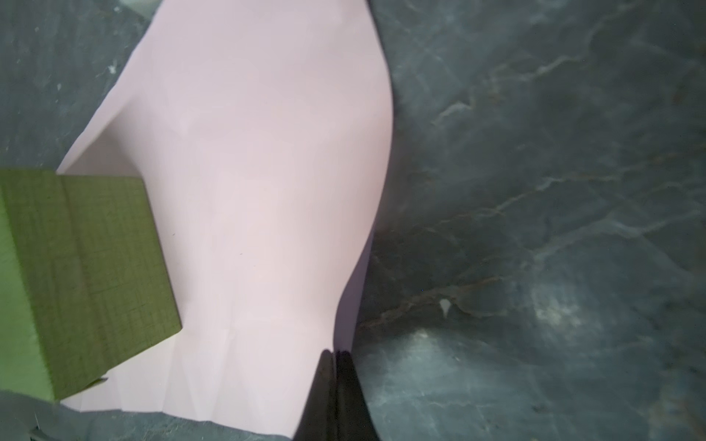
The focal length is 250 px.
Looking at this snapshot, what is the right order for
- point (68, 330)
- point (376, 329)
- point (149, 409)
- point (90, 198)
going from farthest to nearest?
point (149, 409) > point (90, 198) > point (68, 330) > point (376, 329)

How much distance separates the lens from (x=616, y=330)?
0.087m

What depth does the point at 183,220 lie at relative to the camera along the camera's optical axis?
18.7 cm

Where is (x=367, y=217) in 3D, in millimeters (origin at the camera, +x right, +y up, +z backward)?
(14, 1, -122)

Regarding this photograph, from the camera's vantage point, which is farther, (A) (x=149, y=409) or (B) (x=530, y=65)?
(A) (x=149, y=409)

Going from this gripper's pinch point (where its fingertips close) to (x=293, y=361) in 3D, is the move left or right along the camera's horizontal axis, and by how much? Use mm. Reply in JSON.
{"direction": "left", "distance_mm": 27}

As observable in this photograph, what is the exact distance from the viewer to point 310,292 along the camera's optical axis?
14.2 cm

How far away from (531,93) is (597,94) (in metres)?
0.018

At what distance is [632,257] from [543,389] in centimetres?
5.6

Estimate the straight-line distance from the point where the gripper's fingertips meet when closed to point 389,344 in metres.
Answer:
0.042

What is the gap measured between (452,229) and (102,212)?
0.761 feet

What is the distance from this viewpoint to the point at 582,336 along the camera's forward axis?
0.091 m

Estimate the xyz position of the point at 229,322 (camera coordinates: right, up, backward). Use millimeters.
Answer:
(-77, -67, -176)

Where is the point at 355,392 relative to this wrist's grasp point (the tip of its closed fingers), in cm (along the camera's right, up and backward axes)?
(0.6, 0.5, 2.4)

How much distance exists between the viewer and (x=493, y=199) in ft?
0.322

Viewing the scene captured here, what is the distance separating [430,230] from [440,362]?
58 millimetres

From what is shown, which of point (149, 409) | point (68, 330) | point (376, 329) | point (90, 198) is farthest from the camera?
point (149, 409)

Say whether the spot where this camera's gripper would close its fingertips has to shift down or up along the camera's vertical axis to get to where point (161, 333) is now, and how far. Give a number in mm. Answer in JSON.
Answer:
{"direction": "down", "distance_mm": 31}

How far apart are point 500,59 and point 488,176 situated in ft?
0.133

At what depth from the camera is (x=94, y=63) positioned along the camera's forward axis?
0.219 m

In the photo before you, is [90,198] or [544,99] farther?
[90,198]

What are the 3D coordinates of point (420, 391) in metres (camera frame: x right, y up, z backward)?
(0.041, -0.078, -0.121)

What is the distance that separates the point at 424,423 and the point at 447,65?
0.154 meters

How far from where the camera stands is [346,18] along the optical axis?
0.115 metres

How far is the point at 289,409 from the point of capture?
0.161 m

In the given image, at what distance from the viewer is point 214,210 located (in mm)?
169

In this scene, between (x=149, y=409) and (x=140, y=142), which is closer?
(x=140, y=142)
